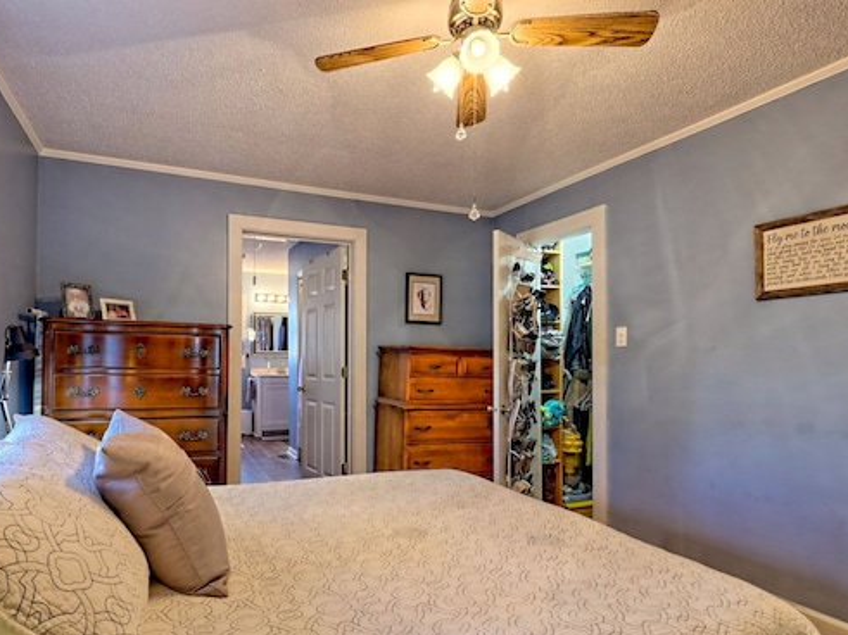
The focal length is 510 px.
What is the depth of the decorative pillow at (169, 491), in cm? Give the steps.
Edge pixels: (110, 420), (227, 594)
True span ≈ 45.0 cm
Span in pixels = sqrt((227 - 110)^2 + (594 - 420)^2) = 210 px
Distance from the camera = focal length * true span / span in pixels = 510 * 45.0 / 210 = 109.3 cm
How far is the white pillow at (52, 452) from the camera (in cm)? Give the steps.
Edge pixels: (3, 440), (96, 487)
True span ≈ 27.0 cm
Span in pixels = sqrt((96 - 3)^2 + (487 - 440)^2) = 104 px
Distance from the camera = focal length * true span / span in pixels = 510 * 27.0 / 104 = 132.4 cm
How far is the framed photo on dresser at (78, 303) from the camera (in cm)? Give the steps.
Edge pixels: (76, 283), (76, 318)
True span ≈ 20.8 cm
Span in pixels = 318 - 283 = 35 px
Distance from the camera = focal length * true span / span in pixels = 510 * 20.8 / 35 = 303.1 cm
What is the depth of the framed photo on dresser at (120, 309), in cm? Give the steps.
Edge pixels: (100, 308), (135, 309)
True span ≈ 21.4 cm
Span in pixels = sqrt((135 - 100)^2 + (309 - 308)^2) = 35 px
Distance from the camera = focal length * true span / span in pixels = 510 * 21.4 / 35 = 311.8 cm
